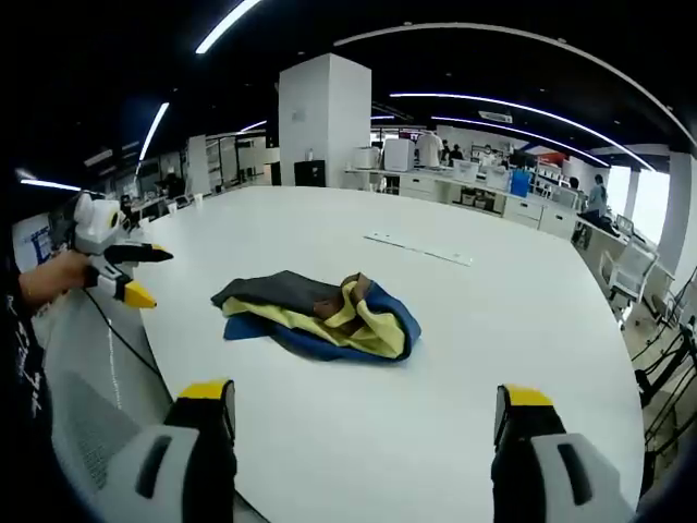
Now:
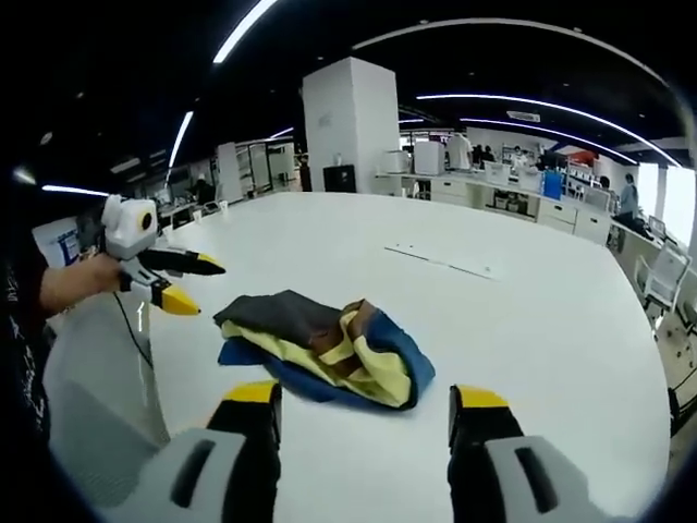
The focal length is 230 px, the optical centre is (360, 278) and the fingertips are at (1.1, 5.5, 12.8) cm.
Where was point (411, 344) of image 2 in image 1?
[402, 307]
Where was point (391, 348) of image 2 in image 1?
[387, 309]
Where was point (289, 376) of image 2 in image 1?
[298, 341]
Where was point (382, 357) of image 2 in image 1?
[381, 317]
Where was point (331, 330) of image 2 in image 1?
[331, 300]
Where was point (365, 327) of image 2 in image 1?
[364, 294]
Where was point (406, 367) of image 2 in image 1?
[400, 324]
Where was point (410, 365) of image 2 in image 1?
[403, 322]
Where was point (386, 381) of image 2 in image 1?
[386, 335]
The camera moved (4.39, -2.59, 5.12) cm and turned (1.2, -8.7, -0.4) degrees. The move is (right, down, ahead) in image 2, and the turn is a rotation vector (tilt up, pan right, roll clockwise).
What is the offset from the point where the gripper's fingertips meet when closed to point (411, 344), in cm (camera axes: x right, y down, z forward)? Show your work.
Match in image 1: (402, 307)
Lens distortion: too large to triangulate
Depth by eye ≈ 22.9 cm
Right of the camera ≈ 5.3 cm
Down from the camera ≈ 6.9 cm
From the fingertips = (right, down, depth) - fingertips = (5.3, 6.9, 22.9) - (1.1, 5.5, 12.8) = (4.2, 1.4, 10.1) cm
Between the fingers? no
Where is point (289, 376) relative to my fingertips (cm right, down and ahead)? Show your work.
Match in image 1: (298, 341)
Lens distortion: small
With the camera's turn undone = (298, 341) rotated by (-1.2, 8.7, 0.4) degrees = (334, 344)
Parallax in x = 334 - 289 = 45 px
Pixels from centre = 334 - 360 = -26 px
Depth = (focal length * move right - pixels from centre * move ahead) / parallax = (230 * 4.39 - (-26) * 5.12) / 45 = (1009.7 - (-133.12)) / 45 = 1142.82 / 45 = 25.4 cm
Right of the camera ≈ -8.7 cm
Down from the camera ≈ 11.9 cm
From the fingertips = (right, down, depth) - fingertips = (-8.7, 11.9, 25.4) - (1.1, 5.5, 12.8) = (-9.8, 6.4, 12.6) cm
Between the fingers? no
